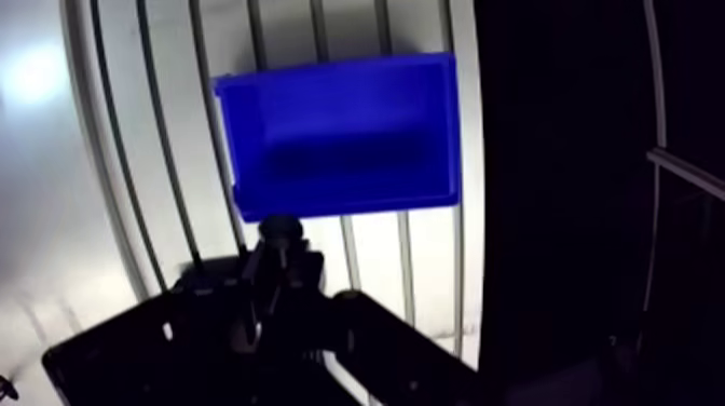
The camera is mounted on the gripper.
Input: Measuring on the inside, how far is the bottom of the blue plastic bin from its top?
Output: 70 mm
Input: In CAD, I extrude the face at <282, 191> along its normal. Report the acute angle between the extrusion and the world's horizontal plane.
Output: 7°
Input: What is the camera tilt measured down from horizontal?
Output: 69°
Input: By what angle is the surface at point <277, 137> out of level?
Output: 2°
